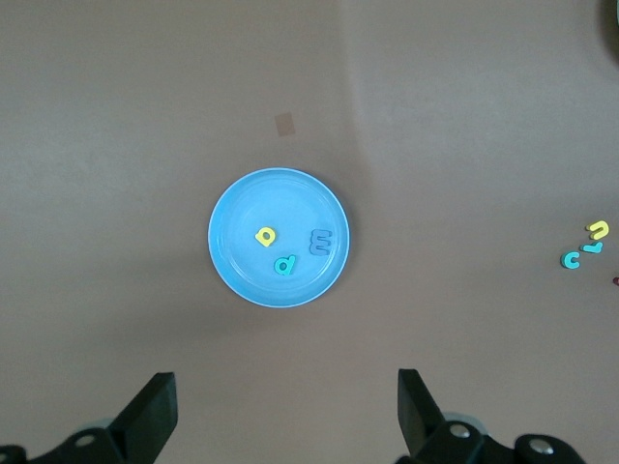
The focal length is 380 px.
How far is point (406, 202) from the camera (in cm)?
53.7
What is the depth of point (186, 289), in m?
0.56
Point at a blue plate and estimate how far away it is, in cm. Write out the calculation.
Pixel: (278, 227)
Endpoints: (208, 238), (348, 238)
Size in the image = 348 − 208 = 140 px
Real size ≈ 19.6 cm
Distance = focal length × real size ÷ size in the image = 380 × 19.6 ÷ 140 = 53.2 cm
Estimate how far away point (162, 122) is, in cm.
52.4
